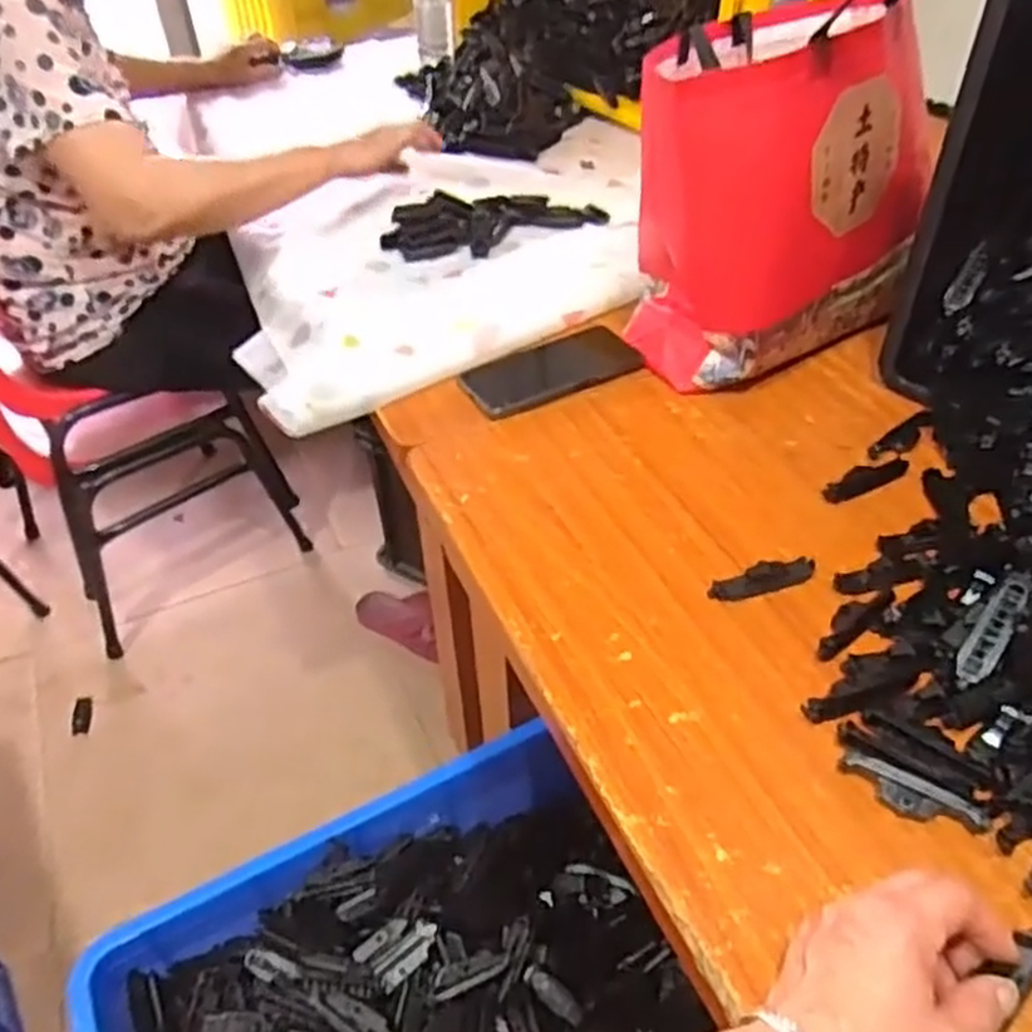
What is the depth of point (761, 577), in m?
0.630
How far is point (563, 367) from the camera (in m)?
0.824
